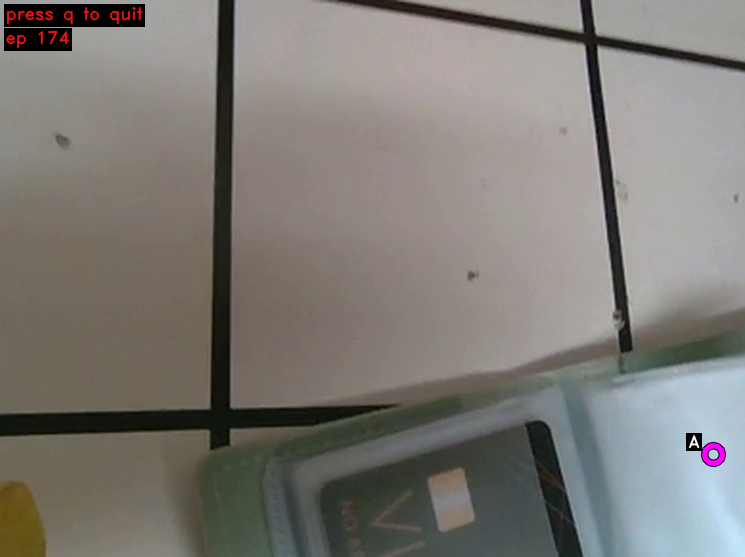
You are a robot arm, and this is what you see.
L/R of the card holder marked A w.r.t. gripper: right
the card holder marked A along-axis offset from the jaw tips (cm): 7.3
